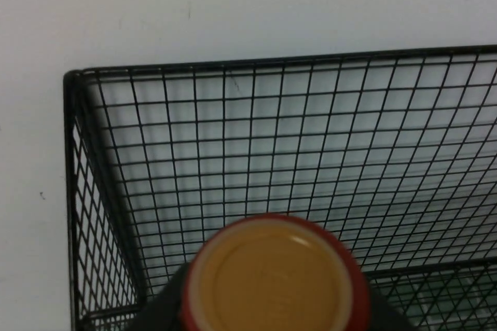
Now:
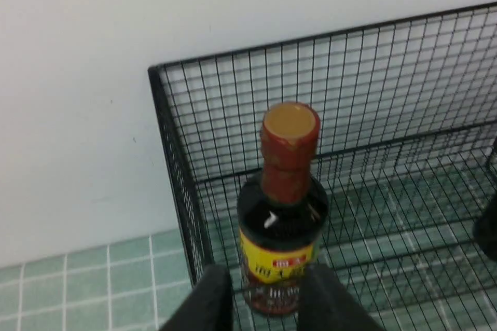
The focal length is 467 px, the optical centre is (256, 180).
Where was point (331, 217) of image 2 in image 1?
hidden
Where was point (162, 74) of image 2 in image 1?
[92, 89]
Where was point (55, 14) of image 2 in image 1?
out of view
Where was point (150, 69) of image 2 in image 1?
[68, 75]
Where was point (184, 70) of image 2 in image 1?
[134, 86]
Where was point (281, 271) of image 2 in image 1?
out of view
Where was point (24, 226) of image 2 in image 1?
out of view
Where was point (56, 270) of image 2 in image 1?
out of view
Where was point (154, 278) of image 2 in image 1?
out of view
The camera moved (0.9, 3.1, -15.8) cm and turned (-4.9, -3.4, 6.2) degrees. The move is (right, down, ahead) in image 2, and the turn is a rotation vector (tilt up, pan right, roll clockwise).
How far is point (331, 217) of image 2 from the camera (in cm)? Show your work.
In image 1: hidden, so can't triangulate
Depth by eye ~ 53.6 cm
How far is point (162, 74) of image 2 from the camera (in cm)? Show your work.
In image 1: (92, 89)
Lens distortion: small
Corrected for the turn = (92, 89) rotated by (4.9, 3.4, -6.2) degrees = (109, 66)
Disparity in x = 109 - 162 = -53 px
Pixels from centre = 109 - 256 = -147 px
Depth = (focal length * move right - pixels from centre * move ahead) / disparity = (467 * 0.9 - (-147) * (-15.8)) / (-53) = (420.3 - 2322.6) / (-53) = -1902.3 / (-53) = 35.9 cm
